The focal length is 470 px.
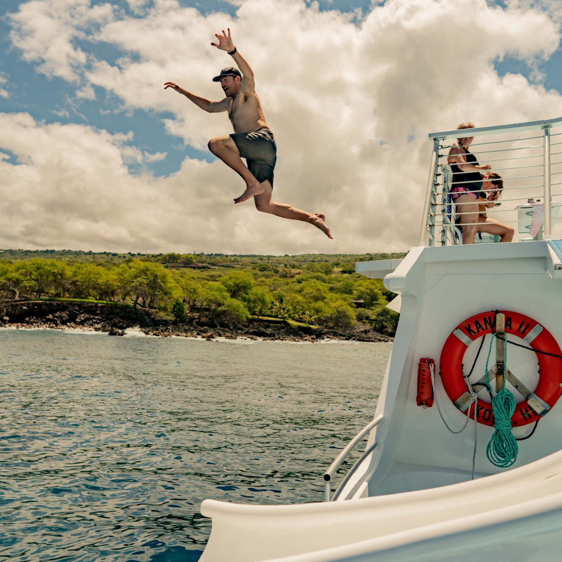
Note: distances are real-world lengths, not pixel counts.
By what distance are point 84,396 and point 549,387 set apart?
637 inches

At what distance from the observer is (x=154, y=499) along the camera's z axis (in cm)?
703

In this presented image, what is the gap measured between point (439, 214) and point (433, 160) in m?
0.74

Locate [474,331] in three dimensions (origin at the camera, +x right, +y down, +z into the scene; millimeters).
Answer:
(1981, 517, 4773)

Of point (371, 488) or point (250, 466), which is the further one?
point (250, 466)

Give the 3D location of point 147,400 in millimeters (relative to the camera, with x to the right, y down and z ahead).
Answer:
(-4935, 4412, 17172)

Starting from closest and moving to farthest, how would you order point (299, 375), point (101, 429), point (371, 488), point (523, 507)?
point (523, 507) → point (371, 488) → point (101, 429) → point (299, 375)

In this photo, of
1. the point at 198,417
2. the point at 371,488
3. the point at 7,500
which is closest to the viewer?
the point at 371,488

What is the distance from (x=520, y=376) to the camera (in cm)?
461

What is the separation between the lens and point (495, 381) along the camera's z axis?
4.66 m

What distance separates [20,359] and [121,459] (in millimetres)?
23125

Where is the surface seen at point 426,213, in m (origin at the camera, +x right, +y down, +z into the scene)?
(1.62, -0.75, 5.21)

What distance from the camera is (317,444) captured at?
11.3 m

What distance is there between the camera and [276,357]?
140 ft

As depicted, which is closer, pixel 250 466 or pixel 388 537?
pixel 388 537

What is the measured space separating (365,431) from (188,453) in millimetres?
6896

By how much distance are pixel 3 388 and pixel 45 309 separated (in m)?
58.2

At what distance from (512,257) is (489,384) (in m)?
1.29

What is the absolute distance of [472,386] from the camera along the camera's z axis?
15.6 ft

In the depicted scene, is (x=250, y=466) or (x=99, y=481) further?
(x=250, y=466)

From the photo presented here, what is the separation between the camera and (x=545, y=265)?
4.61 m

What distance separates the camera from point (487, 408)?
4.66 meters

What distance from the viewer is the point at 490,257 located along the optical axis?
4633 mm
